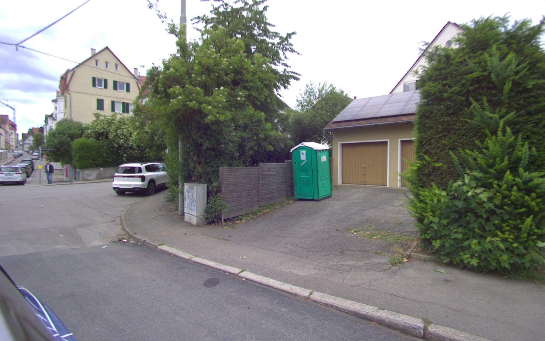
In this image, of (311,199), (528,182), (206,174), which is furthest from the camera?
(311,199)

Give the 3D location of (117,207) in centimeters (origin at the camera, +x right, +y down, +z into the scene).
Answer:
(-605, 149, 1135)

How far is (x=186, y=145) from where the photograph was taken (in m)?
8.38

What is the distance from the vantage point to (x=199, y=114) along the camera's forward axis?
7.02 metres

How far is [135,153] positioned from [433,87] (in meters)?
28.1

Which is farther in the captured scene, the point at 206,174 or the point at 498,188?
the point at 206,174

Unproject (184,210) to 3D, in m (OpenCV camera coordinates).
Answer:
(-2.70, 1.28, 9.11)

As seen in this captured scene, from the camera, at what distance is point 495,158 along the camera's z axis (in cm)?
381

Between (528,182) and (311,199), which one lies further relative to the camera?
(311,199)

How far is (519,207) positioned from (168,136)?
10635 millimetres

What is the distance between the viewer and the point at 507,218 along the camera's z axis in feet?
12.1

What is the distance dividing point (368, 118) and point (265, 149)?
23.6ft

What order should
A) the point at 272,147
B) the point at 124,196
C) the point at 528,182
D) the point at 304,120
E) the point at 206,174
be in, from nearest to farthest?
the point at 528,182, the point at 206,174, the point at 272,147, the point at 124,196, the point at 304,120

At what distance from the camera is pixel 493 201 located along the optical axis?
152 inches

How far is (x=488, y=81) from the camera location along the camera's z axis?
3.93 meters

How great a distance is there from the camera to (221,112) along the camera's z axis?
6.54 meters

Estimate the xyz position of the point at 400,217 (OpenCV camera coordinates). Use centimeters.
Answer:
(342, 120, 734)

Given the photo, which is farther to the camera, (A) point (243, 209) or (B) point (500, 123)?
(A) point (243, 209)

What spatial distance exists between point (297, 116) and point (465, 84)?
18711 millimetres

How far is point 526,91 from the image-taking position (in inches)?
143

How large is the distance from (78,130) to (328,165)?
2434 centimetres

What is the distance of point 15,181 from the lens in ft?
77.6

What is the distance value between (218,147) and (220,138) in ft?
1.47
